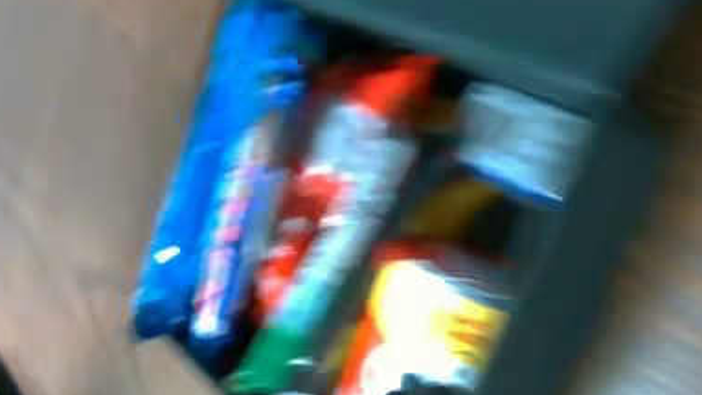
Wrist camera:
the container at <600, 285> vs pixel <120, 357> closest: the container at <600, 285>
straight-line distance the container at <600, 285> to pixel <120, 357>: 0.407 meters
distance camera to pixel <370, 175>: 0.246 meters
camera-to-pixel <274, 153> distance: 0.262 meters
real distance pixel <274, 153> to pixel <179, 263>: 0.079 meters
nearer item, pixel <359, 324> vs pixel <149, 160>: pixel <359, 324>
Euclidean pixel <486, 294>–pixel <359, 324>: 0.057 meters
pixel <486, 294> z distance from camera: 0.213 meters
